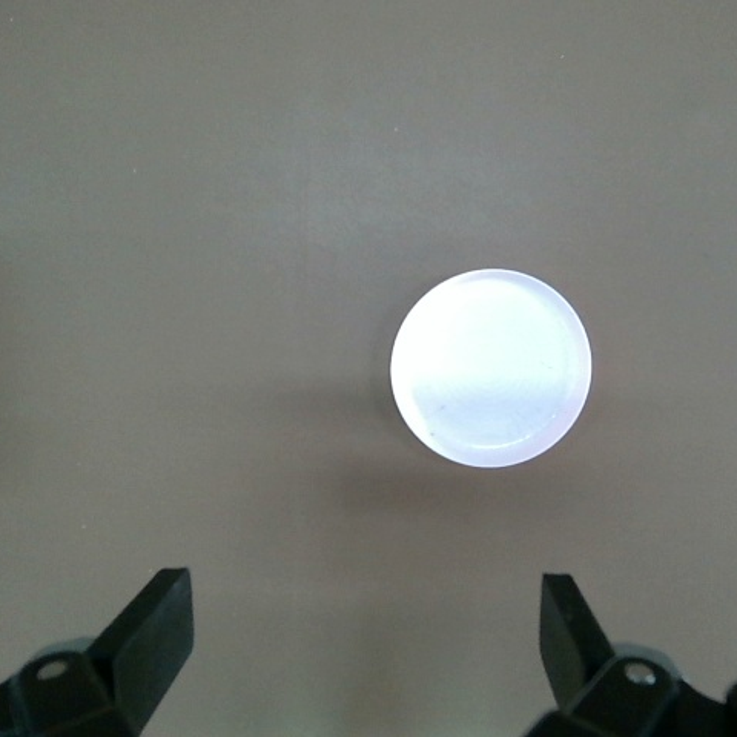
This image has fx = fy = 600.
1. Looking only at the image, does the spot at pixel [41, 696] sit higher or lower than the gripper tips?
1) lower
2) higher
1
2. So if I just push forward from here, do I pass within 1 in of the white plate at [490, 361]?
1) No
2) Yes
1
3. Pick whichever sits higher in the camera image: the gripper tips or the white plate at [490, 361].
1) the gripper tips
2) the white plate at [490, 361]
2
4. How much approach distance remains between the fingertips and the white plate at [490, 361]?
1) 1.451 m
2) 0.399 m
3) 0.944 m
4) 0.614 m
2
